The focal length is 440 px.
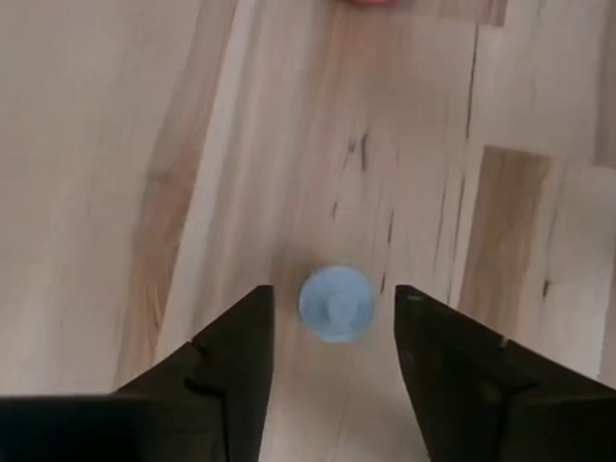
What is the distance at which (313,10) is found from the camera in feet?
0.468

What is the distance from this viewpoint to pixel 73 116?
0.457 ft

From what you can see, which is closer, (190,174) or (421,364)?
(421,364)

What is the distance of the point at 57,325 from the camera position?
0.133m

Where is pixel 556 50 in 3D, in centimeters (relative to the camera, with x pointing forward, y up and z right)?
(14.1, 5.8, 8.0)

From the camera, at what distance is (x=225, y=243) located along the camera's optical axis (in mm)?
135

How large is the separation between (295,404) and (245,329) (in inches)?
2.47

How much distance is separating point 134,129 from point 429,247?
101 mm

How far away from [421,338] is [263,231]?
6.4cm

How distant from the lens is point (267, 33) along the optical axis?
0.142 metres

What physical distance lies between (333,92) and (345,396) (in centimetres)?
9.5

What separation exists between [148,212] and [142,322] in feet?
0.113

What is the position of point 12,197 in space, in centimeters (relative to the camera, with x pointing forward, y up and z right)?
(13.7, 1.1, -9.5)

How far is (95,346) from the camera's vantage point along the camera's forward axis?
0.434 feet

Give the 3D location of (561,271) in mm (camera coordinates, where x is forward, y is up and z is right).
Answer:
(134, -12, 77)

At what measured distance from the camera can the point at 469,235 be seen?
0.444 feet

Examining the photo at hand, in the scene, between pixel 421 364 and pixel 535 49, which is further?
pixel 535 49

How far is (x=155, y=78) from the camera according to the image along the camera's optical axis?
141mm

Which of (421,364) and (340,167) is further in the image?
(340,167)

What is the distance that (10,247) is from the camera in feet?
0.444

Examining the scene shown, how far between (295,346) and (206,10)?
113 mm
